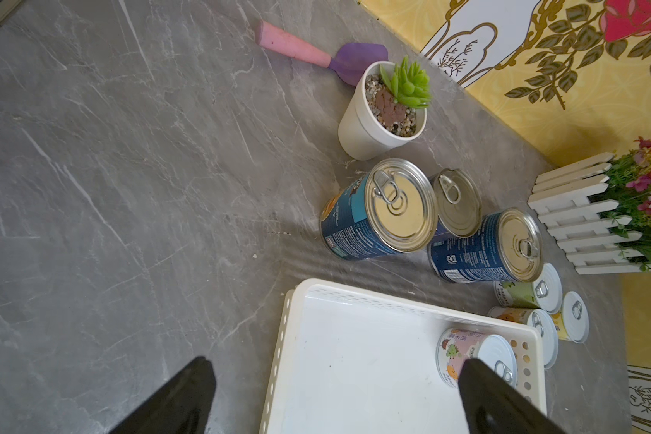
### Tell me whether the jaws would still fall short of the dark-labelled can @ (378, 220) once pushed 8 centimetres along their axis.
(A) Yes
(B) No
(A)

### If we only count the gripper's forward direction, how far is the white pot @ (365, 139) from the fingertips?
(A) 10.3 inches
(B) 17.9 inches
(A)

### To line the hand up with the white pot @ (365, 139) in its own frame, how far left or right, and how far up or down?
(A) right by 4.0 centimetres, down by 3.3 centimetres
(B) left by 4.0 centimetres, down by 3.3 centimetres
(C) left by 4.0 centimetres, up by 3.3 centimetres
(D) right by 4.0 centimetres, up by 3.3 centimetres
(D)

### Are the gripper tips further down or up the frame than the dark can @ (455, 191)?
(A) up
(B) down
(B)

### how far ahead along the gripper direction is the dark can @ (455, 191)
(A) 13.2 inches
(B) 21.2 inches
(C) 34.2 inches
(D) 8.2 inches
(D)

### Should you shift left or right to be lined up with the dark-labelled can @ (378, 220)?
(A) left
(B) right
(B)

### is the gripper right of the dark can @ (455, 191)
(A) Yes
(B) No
(B)

